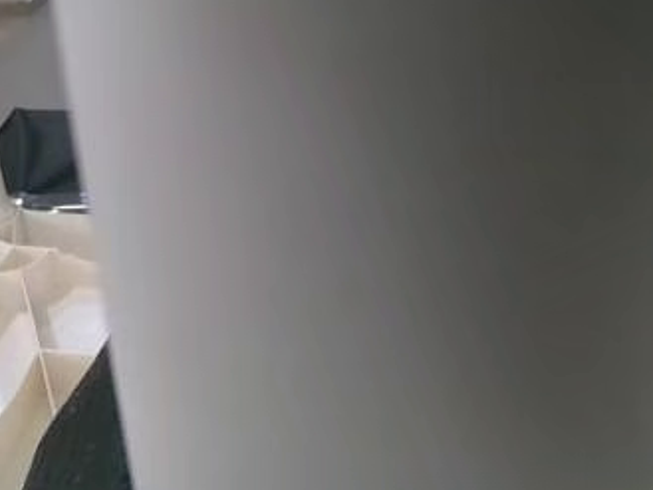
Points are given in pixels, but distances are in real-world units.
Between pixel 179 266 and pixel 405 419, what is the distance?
0.021 meters

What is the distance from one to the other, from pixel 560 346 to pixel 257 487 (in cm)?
2.8

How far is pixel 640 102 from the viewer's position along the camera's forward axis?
5.5cm

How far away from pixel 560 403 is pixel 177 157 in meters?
0.034

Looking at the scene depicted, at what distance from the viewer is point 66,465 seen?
78 mm

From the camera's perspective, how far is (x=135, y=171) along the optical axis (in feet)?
0.208

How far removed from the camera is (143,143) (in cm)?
6.2

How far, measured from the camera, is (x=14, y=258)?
0.573 m

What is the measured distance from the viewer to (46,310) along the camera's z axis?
540 mm

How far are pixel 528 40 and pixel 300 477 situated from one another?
0.129 feet

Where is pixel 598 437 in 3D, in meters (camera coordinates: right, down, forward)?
(0.021, 0.014, 0.065)

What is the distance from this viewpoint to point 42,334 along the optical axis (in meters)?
0.520

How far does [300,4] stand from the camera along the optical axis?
55 millimetres

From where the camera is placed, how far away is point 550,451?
0.065m

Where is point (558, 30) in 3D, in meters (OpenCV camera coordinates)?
(0.016, -0.014, 0.054)

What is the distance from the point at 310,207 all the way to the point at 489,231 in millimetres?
13

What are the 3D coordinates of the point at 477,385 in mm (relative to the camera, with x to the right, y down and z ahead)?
(11, 10, 63)
